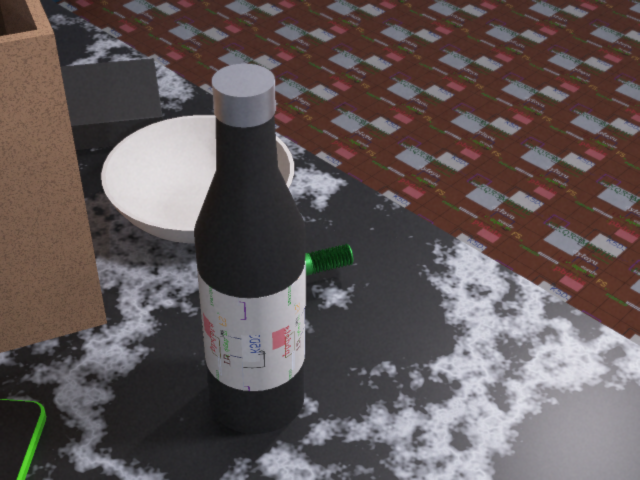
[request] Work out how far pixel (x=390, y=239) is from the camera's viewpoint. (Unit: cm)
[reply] It's roughly 73.5 cm from the lens.
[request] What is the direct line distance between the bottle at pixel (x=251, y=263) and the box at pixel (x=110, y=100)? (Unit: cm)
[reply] Around 37.4 cm, point to point.
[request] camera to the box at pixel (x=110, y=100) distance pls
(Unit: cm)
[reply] 82.6 cm.
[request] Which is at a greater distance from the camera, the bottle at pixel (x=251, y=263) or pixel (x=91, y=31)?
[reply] Pixel (x=91, y=31) is farther.
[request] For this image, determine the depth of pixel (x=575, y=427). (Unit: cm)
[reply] 60.3 cm, roughly.
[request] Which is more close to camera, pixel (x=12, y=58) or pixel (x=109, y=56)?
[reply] Pixel (x=12, y=58), by the look of it.
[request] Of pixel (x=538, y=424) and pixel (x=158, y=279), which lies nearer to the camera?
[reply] Pixel (x=538, y=424).
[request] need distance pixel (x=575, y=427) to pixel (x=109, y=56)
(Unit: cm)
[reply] Around 56.4 cm.
